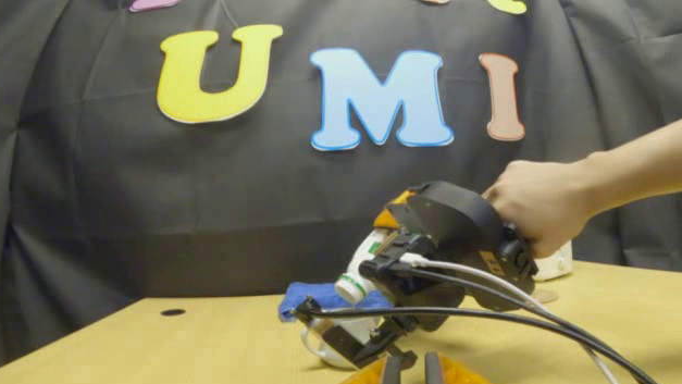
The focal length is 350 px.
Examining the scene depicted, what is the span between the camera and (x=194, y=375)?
38.5cm

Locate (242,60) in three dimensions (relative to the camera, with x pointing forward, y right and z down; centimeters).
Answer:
(90.8, -29.7, -42.4)

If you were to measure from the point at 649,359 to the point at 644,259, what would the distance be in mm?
691

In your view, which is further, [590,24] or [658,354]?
[590,24]

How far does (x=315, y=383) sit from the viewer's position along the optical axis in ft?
1.189

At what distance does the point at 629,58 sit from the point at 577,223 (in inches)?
40.97

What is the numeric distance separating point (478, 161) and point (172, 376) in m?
0.927

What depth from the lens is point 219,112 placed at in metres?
0.881

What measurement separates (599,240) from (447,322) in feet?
2.370

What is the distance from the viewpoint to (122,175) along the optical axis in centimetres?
83.6

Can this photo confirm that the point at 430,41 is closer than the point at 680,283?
No

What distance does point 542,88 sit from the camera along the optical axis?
98.6 centimetres

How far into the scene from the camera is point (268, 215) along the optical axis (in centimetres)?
86.6

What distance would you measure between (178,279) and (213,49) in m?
0.732

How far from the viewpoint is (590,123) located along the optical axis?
91.9 cm

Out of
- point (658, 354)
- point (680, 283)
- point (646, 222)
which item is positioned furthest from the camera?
point (646, 222)

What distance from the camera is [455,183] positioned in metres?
0.919

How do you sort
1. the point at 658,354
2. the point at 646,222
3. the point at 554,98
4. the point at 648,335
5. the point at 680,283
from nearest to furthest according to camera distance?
the point at 658,354
the point at 648,335
the point at 680,283
the point at 646,222
the point at 554,98

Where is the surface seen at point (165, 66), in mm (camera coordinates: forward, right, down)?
(884, -538, -420)

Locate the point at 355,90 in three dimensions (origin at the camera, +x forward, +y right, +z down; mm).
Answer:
(929, 31, -319)

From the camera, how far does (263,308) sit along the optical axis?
733 millimetres

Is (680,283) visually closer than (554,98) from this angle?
Yes

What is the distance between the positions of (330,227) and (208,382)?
0.560m
